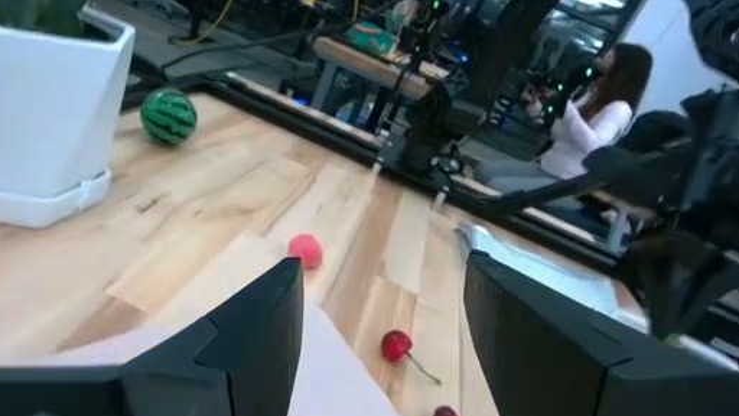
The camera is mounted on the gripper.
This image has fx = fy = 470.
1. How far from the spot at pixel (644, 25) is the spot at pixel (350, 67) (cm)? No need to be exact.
about 281 centimetres
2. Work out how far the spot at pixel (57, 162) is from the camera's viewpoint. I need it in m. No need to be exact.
about 0.31 metres
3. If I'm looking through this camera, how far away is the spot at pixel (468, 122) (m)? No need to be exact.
about 0.68 metres
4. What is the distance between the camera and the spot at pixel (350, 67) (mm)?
about 1916 millimetres
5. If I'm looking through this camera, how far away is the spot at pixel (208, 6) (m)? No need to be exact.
about 4.16 metres
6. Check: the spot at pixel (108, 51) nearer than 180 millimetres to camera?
nope
